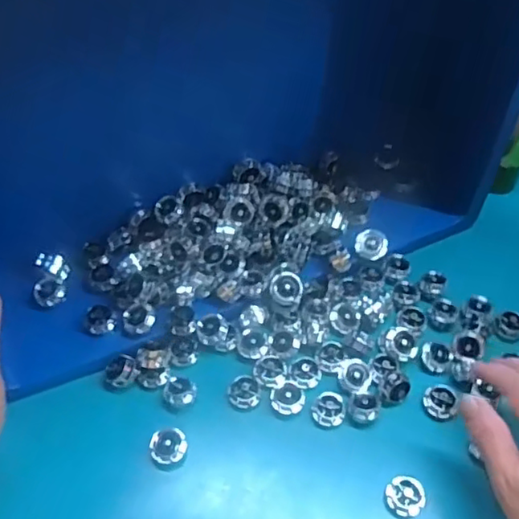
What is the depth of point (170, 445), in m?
0.416
